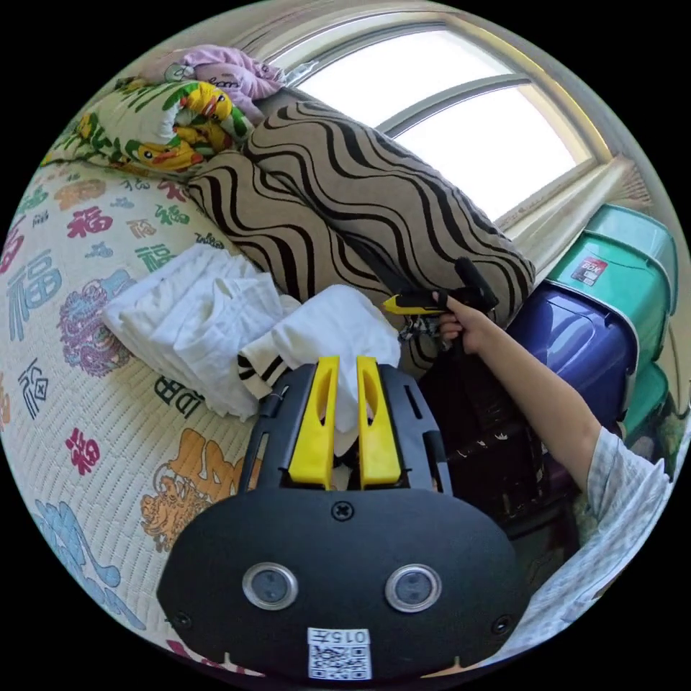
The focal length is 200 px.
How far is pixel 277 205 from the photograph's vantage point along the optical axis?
0.529 m

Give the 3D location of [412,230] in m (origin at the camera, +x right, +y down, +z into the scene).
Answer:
(0.174, -0.341, 0.498)

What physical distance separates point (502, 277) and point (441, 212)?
9.70 inches

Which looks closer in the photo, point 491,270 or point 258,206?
point 491,270

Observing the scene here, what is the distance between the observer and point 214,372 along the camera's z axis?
0.838 feet

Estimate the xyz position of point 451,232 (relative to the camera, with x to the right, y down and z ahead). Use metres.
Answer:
(0.282, -0.331, 0.463)

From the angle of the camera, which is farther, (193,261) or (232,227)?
(232,227)

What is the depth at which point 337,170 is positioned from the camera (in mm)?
451

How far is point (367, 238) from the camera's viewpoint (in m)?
0.543

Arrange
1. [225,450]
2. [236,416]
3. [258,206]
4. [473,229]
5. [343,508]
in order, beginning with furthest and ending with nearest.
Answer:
1. [258,206]
2. [473,229]
3. [236,416]
4. [225,450]
5. [343,508]

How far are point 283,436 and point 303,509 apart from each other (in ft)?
0.105

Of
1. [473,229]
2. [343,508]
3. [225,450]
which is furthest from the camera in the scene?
[473,229]

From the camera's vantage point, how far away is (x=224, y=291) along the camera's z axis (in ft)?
0.893

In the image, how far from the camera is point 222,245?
52.3cm

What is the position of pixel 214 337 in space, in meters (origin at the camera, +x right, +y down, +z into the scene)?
(-0.190, -0.018, 0.244)

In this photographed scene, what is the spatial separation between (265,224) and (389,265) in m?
0.426

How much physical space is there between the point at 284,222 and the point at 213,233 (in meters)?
0.247

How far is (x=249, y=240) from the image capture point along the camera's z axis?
571mm

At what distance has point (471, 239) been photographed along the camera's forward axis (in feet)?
1.477

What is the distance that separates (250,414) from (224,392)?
0.208 ft

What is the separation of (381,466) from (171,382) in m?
0.366

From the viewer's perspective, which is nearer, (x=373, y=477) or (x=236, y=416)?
(x=373, y=477)

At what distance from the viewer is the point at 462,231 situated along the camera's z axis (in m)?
0.453
